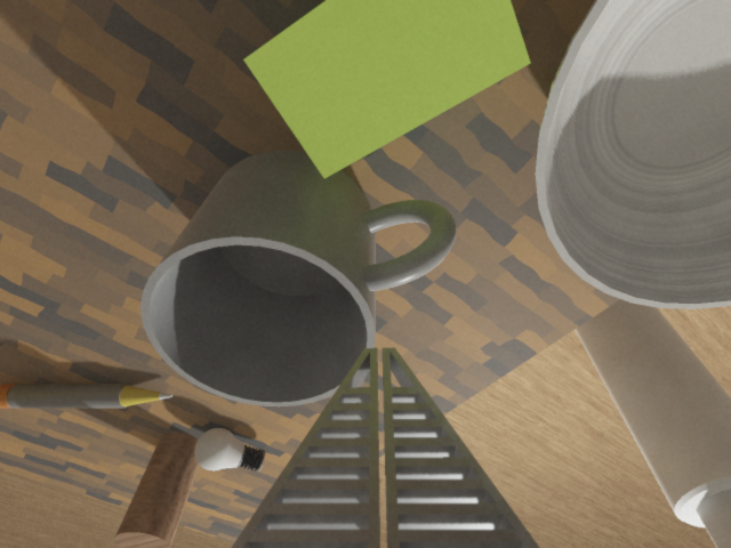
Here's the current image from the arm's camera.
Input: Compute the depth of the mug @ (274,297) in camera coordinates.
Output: Roughly 23.4 cm.
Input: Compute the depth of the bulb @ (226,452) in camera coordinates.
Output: Roughly 30.4 cm.
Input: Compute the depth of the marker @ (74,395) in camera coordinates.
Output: Roughly 28.2 cm.
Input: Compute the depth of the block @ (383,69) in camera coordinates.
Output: Roughly 12.3 cm.
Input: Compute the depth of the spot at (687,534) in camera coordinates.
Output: Roughly 177.6 cm.
